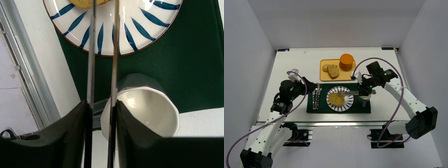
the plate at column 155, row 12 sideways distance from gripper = right: 7.2 centimetres
